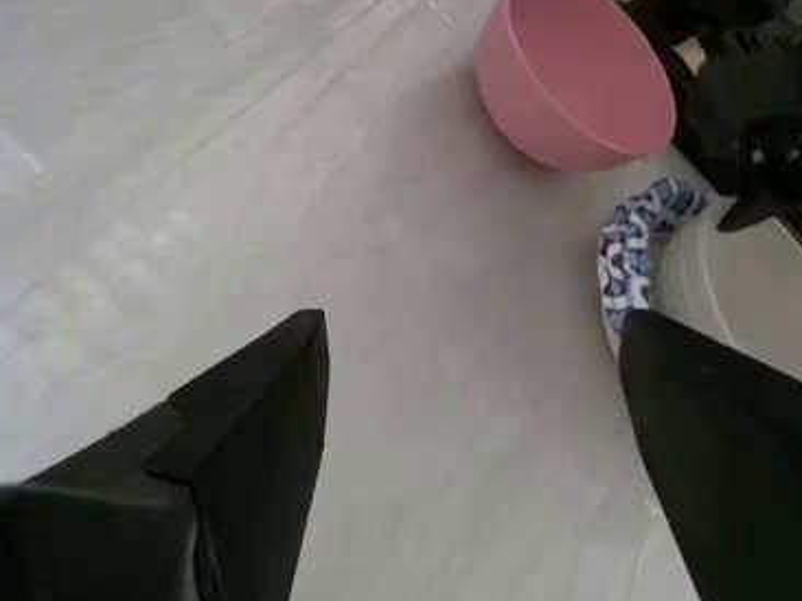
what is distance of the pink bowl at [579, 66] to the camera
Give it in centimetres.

51.9 cm

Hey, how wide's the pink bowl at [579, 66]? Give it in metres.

0.141 m

